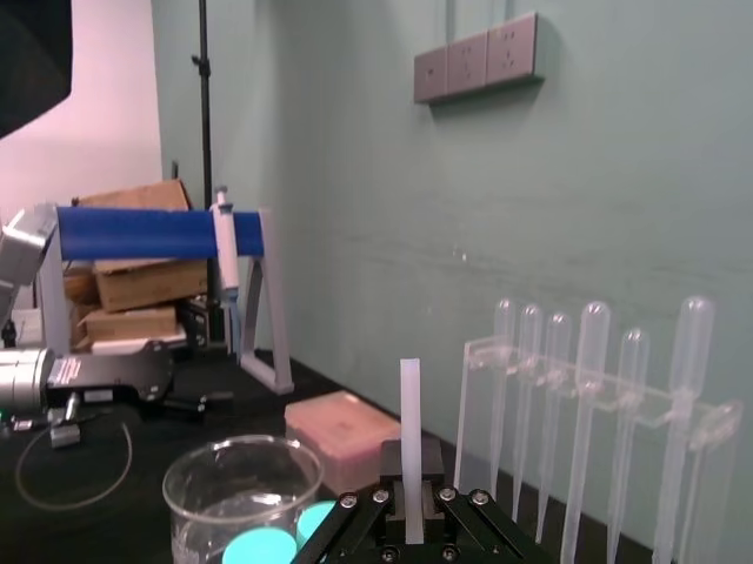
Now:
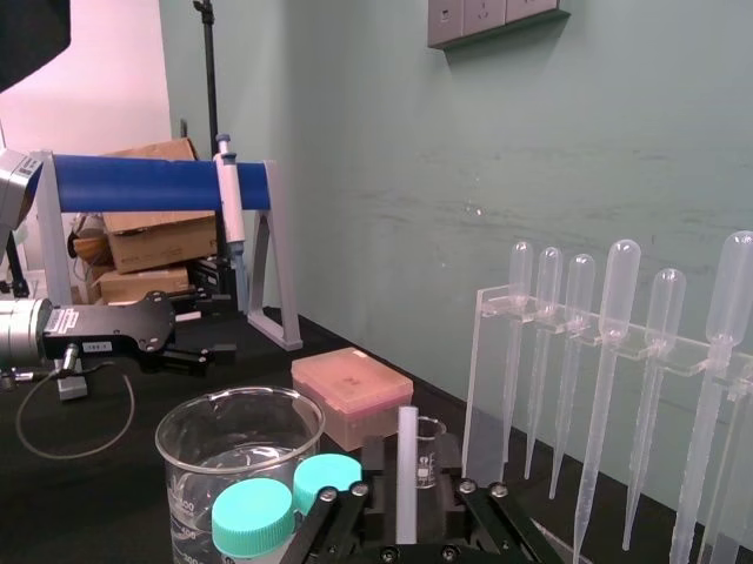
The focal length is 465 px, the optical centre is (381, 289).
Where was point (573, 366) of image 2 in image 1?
[554, 415]
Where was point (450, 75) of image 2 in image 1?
[435, 129]
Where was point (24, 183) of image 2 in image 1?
[40, 244]
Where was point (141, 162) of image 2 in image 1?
[141, 213]
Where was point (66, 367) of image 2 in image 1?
[68, 417]
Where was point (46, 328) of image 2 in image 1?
[49, 378]
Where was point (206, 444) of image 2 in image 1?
[208, 492]
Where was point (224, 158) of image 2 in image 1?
[220, 208]
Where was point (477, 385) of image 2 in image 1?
[465, 432]
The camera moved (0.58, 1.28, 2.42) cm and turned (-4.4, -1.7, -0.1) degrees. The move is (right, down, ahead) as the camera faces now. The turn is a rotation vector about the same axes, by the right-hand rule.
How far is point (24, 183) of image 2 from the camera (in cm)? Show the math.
In image 1: (40, 244)
Lens distortion: small
With the camera's turn undone = (40, 244) rotated by (4.4, 1.7, 0.1) degrees = (58, 208)
Parallax in x = 58 - 24 = 34 px
Pixels from centre = 58 - 381 = -323 px
Depth = (focal length * move right - pixels from centre * move ahead) / parallax = (465 * 0.58 - (-323) * 2.42) / 34 = (269.7 - (-781.66)) / 34 = 1051.36 / 34 = 30.9 cm
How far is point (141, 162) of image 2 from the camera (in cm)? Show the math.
In image 1: (141, 213)
Lens distortion: small
With the camera's turn undone = (141, 213) rotated by (4.4, 1.7, 0.1) degrees = (155, 177)
Parallax in y = 177 - 162 = 15 px
Pixels from centre = 177 - 289 = -112 px
Depth = (focal length * move down - pixels from centre * move ahead) / parallax = (465 * 1.28 - (-112) * 2.42) / 15 = (595.2 - (-271.04)) / 15 = 866.24 / 15 = 57.7 cm
